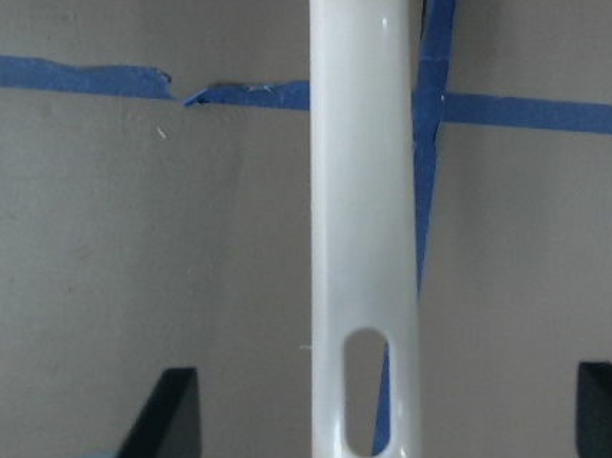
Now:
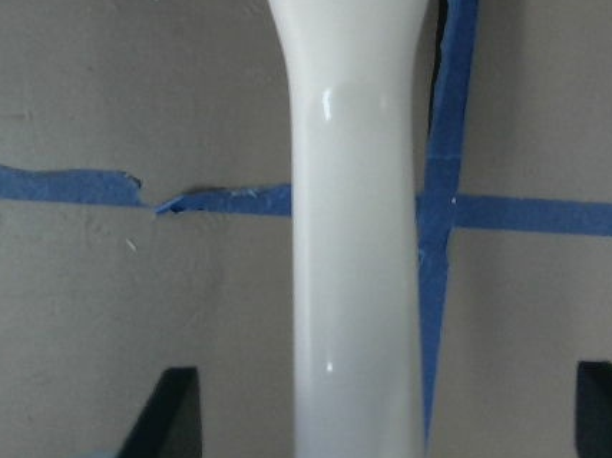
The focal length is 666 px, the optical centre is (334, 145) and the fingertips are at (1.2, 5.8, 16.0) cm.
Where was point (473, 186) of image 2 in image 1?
[459, 86]
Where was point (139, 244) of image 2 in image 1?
[169, 132]
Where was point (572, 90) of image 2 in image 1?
[546, 0]
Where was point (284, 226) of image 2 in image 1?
[295, 118]
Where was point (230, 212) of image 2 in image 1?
[247, 105]
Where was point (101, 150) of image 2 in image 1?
[136, 48]
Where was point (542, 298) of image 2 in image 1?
[518, 187]
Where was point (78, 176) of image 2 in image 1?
[115, 71]
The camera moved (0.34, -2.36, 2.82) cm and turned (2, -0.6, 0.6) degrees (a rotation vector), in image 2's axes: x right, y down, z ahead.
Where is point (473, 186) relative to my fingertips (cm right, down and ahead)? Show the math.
Match in image 1: (459, 86)
Lens distortion: small
Without the rotation = (459, 86) rotated by (-2, 0.6, -0.6) degrees = (465, 108)
Disparity in y = 108 - 186 = -78 px
Pixels from centre = 108 - 145 = -37 px
Depth = (focal length * move down - pixels from centre * move ahead) / disparity = (666 * (-2.36) - (-37) * 2.82) / (-78) = (-1571.76 - (-104.34)) / (-78) = -1467.42 / (-78) = 18.8 cm
Right of the camera = (x - centre x) * depth / focal length = (473 - 334) * 18.8 / 666 = 3.9 cm
Down from the camera = (y - centre y) * depth / focal length = (186 - 145) * 18.8 / 666 = 1.2 cm
Offset = (right, down, depth) - fingertips = (3.9, 1.2, 18.8) - (1.2, 5.8, 16.0) = (2.7, -4.6, 2.8) cm
Between the fingers? no
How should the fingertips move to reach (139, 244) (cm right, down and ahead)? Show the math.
Match in image 1: (169, 132)
Lens distortion: small
Without the rotation = (169, 132) rotated by (-2, 0.6, -0.6) degrees = (176, 157)
Disparity in y = 157 - 244 = -87 px
Pixels from centre = 157 - 145 = 12 px
Depth = (focal length * move down - pixels from centre * move ahead) / disparity = (666 * (-2.36) - 12 * 2.82) / (-87) = (-1571.76 - 33.84) / (-87) = -1605.6 / (-87) = 18.5 cm
Right of the camera = (x - centre x) * depth / focal length = (139 - 334) * 18.5 / 666 = -5.4 cm
Down from the camera = (y - centre y) * depth / focal length = (244 - 145) * 18.5 / 666 = 2.8 cm
Offset = (right, down, depth) - fingertips = (-5.4, 2.8, 18.5) - (1.2, 5.8, 16.0) = (-6.6, -3.0, 2.5) cm
Between the fingers? no
